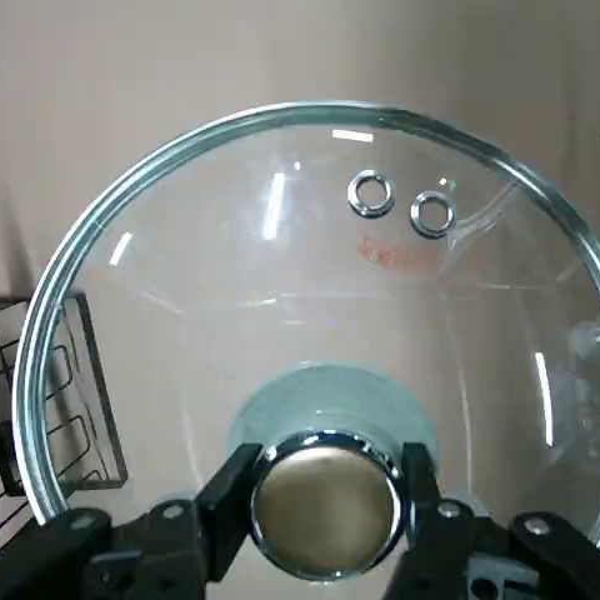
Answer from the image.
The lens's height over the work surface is 0.484 m.
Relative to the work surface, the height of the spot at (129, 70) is 0.000 m.
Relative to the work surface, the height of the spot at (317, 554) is 0.376 m.
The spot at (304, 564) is 0.377 m above the work surface.
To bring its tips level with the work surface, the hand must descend 0.346 m.
